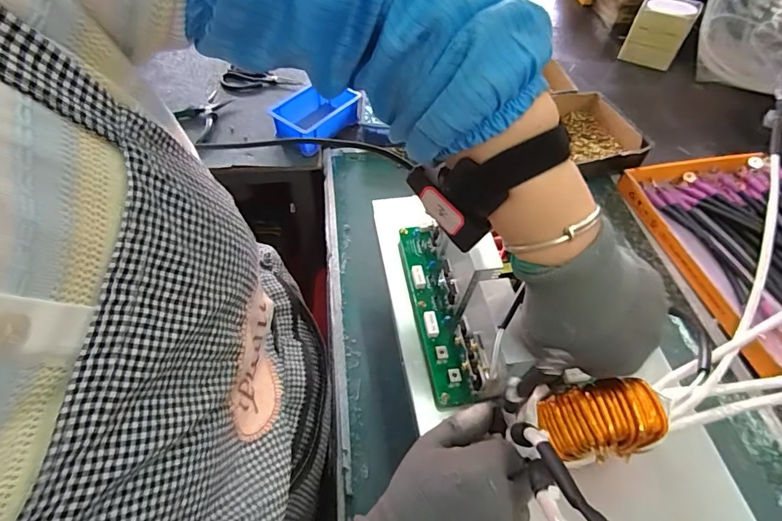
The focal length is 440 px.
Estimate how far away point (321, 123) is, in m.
0.759
